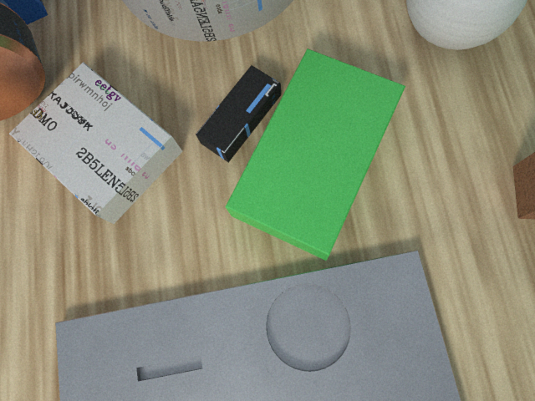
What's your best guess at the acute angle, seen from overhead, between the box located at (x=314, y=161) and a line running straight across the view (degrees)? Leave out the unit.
64
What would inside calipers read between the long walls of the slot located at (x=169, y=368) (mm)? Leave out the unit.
7
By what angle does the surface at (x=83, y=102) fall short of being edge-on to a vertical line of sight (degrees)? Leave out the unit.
90
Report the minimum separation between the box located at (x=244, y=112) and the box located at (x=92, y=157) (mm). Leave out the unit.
12
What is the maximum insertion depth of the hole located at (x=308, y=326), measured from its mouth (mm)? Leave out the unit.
5
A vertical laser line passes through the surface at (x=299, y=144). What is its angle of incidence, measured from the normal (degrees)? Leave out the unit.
0
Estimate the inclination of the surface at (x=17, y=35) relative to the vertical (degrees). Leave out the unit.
13
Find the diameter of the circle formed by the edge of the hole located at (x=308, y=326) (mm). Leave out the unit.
46
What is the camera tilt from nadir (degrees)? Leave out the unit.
15
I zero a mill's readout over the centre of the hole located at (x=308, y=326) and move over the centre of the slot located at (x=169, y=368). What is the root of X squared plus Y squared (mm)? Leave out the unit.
79
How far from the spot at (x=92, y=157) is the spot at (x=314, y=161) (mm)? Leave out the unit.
128
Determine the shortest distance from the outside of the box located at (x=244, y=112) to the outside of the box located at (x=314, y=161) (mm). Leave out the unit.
7
